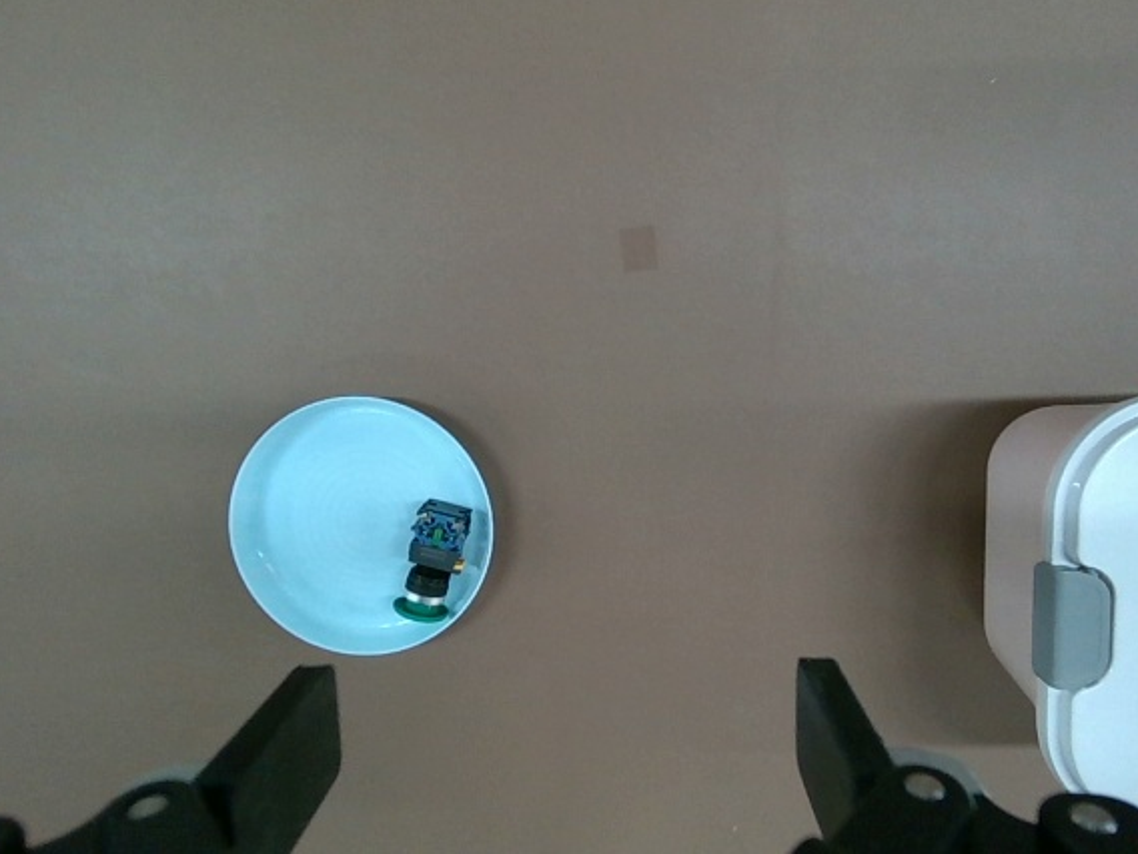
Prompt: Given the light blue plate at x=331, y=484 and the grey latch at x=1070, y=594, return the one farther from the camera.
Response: The light blue plate

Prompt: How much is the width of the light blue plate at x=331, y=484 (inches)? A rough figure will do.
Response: 7 in

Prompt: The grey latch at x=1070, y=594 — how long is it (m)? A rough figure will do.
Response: 0.06 m

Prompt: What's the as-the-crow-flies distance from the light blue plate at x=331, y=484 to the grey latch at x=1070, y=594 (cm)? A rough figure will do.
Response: 46 cm

